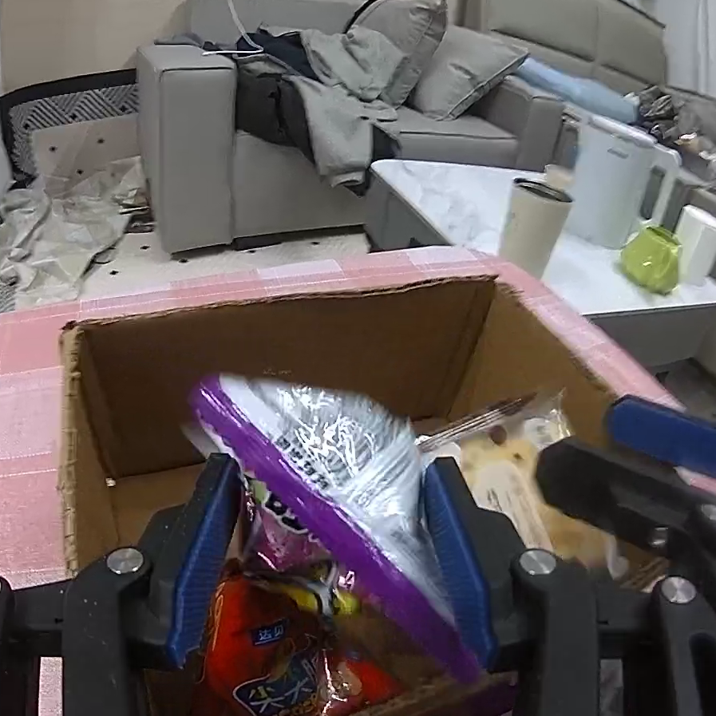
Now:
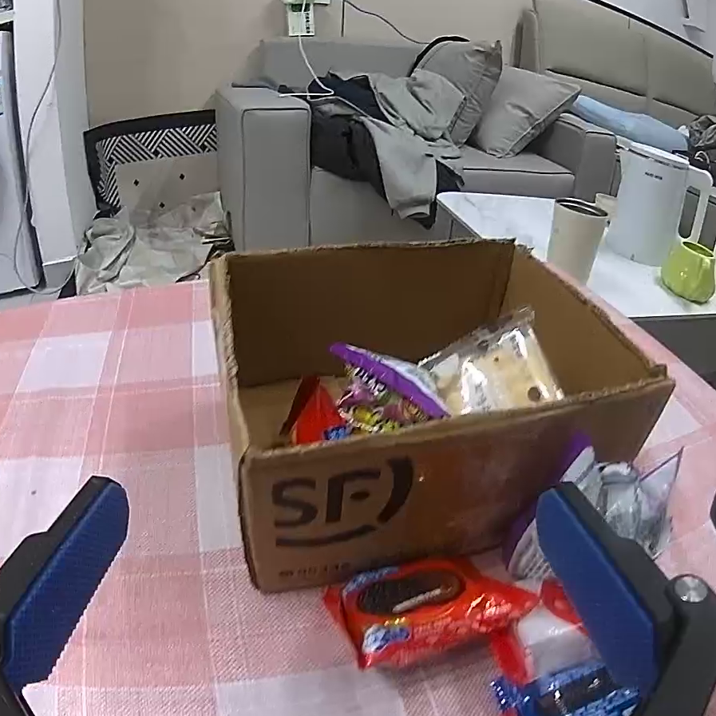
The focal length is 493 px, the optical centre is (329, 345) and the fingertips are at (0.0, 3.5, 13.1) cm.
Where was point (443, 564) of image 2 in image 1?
out of view
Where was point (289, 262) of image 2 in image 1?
[171, 326]
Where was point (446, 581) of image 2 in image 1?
out of view
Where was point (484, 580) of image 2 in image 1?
out of view
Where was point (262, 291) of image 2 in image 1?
[136, 363]
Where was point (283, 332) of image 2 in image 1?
[173, 409]
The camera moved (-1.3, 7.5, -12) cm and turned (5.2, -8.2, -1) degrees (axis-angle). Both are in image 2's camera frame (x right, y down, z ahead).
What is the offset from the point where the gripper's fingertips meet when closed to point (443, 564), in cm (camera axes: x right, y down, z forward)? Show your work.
Same point in image 1: out of view, so can't triangulate
Estimated depth ≈ 26.2 cm
Right of the camera ≈ 6.6 cm
Down from the camera ≈ 12.8 cm
From the fingertips = (right, down, depth) − fingertips = (6.6, 12.8, 26.2) − (0.0, 3.5, 13.1) = (6.6, 9.3, 13.1) cm
Between the fingers? no
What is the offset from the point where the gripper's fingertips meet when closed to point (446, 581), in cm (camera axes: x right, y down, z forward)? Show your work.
Same point in image 1: out of view, so can't triangulate
Estimated depth ≈ 24.4 cm
Right of the camera ≈ 6.4 cm
Down from the camera ≈ 13.0 cm
From the fingertips = (right, down, depth) − fingertips = (6.4, 13.0, 24.4) − (0.0, 3.5, 13.1) = (6.4, 9.5, 11.3) cm
Between the fingers? no
